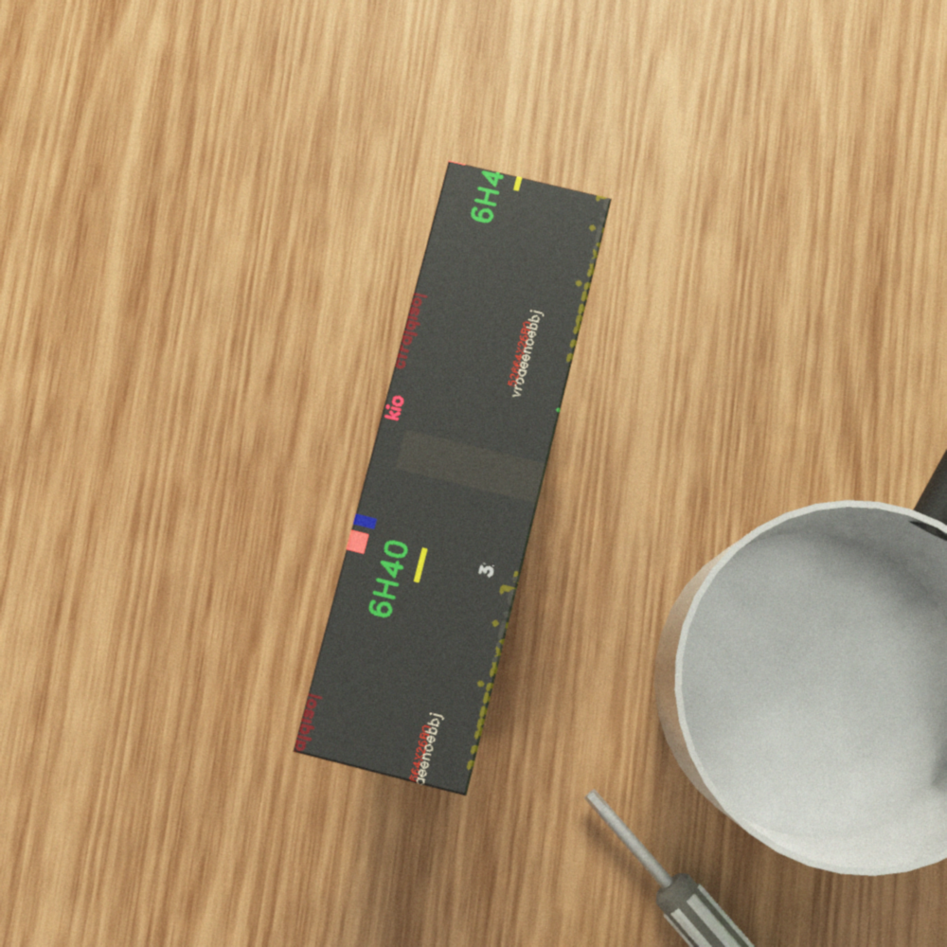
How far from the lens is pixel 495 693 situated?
2.312 ft

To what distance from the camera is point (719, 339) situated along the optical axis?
0.73 meters

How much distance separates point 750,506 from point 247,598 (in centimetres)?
27.5

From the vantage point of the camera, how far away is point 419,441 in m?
0.42

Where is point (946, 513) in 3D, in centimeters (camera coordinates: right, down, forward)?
(22.1, 1.9, 62.1)

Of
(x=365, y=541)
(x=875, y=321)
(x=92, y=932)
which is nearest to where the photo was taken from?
(x=365, y=541)

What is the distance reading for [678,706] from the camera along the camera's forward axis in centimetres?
60.9

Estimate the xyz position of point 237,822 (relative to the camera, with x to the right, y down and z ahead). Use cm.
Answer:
(-12.4, 18.3, 69.6)

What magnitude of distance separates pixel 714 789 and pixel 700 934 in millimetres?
106

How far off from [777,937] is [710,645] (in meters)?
0.15

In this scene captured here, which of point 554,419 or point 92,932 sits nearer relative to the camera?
point 554,419

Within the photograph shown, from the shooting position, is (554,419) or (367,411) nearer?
(554,419)

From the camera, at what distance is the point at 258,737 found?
70.2 centimetres

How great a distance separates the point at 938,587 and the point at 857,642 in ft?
0.17

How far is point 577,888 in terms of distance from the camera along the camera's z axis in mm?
690

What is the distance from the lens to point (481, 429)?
0.42m

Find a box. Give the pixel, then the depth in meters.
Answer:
(454, 479), 0.414 meters

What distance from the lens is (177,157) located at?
75.0 cm
